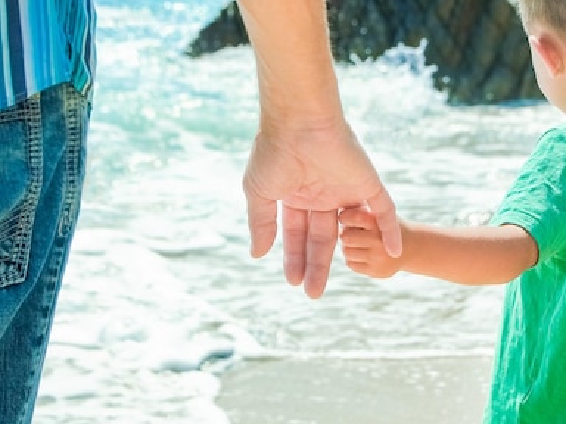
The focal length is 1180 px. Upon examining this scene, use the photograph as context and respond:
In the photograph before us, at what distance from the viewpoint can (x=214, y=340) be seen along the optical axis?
413cm

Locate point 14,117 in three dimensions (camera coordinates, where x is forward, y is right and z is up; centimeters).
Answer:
(133, -30, 11)

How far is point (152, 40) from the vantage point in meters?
16.1

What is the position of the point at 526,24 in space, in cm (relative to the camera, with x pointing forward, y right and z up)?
(222, 46, 36)

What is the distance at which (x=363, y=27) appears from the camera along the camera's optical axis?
11.8m

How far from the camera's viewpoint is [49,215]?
1.39 meters

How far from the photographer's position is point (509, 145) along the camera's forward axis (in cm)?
890

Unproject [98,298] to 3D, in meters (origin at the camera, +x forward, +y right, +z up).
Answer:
(4.61, -0.71, -0.33)

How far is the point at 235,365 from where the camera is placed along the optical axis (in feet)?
12.9

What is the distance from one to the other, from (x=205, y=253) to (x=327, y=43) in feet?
12.7

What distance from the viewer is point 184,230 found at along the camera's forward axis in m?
5.70

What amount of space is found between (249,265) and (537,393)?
3176 millimetres

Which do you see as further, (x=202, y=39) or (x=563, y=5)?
(x=202, y=39)

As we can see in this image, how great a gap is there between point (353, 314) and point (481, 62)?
7749mm

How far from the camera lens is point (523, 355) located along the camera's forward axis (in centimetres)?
205

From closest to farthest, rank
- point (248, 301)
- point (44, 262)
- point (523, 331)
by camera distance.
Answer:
point (44, 262) → point (523, 331) → point (248, 301)

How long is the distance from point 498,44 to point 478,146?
11.3 ft

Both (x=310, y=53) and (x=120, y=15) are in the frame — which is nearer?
(x=310, y=53)

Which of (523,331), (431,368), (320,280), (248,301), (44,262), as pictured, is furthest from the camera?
(248,301)

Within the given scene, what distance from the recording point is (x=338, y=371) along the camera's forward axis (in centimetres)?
389

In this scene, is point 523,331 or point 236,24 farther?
point 236,24

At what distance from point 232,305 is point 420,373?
97cm

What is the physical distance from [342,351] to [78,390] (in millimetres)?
919
